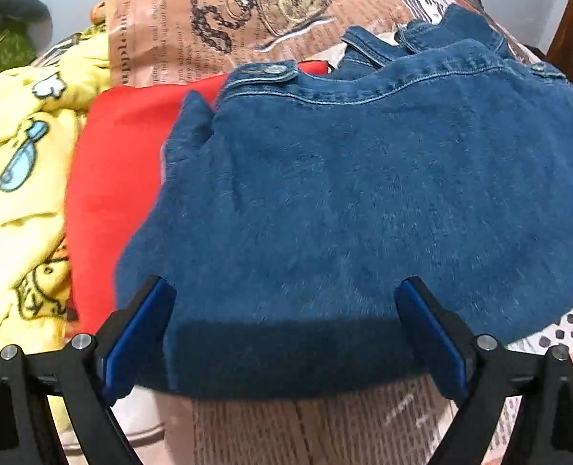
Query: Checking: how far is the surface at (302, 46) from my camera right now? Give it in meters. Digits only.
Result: 0.317
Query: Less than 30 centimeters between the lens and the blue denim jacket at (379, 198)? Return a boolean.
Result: True
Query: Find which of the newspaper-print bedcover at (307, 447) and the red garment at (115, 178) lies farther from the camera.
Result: red garment
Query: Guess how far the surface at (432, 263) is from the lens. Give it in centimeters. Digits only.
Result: 13.2
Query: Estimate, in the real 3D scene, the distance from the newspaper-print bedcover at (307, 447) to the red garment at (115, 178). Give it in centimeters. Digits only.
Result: 19.9
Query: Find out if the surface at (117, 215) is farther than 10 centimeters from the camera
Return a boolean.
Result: True
